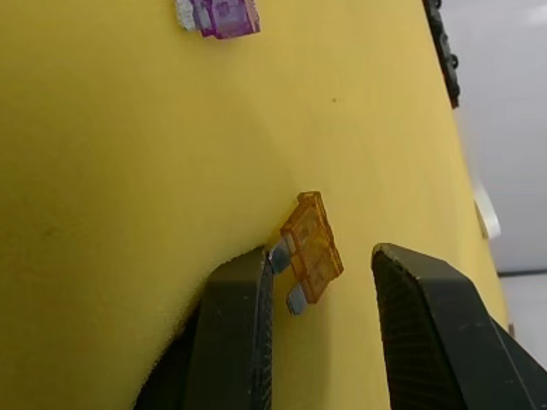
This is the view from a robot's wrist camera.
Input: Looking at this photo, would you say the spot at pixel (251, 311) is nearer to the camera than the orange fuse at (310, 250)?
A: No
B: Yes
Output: B
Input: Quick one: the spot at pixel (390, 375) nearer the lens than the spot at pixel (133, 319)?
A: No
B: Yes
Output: A
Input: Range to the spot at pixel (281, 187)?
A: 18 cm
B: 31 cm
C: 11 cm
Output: C
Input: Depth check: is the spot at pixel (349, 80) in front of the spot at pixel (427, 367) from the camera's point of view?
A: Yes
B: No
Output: B
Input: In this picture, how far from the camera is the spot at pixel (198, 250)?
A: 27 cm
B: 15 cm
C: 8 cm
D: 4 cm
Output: C
